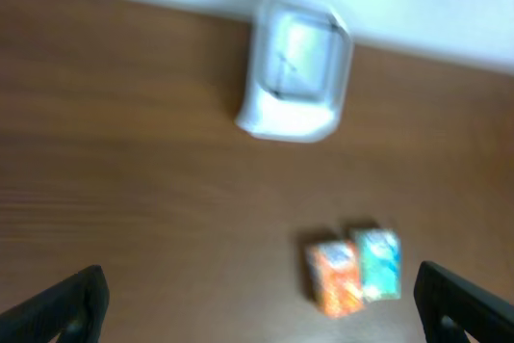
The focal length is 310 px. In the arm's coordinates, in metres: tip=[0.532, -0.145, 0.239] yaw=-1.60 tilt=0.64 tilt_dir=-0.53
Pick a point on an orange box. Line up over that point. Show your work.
Orange box: at (332, 256)
Going straight down, the gripper lands at: (183, 222)
Gap right in the image ≈ 0.162 m
Gap up in the image ≈ -0.038 m
Image right, in the arm's axes = (cos(yaw), sin(yaw)) = (cos(-1.60), sin(-1.60)) = (-0.029, -1.000)
Image up, in the arm's axes = (-sin(yaw), cos(yaw)) = (1.000, -0.029)
Move = gap right × image right + gap up × image up = 0.162 × (-0.029, -1.000) + (-0.038) × (1.000, -0.029) = (-0.043, -0.161) m
Goal = tip + move = (0.532, -0.145) + (-0.043, -0.161) = (0.489, -0.306) m
Distance to move = √((-0.043)² + (-0.161)²) = 0.167 m
Lined up to begin with (within 0.02 m)? 0.167 ≥ 0.02, so no
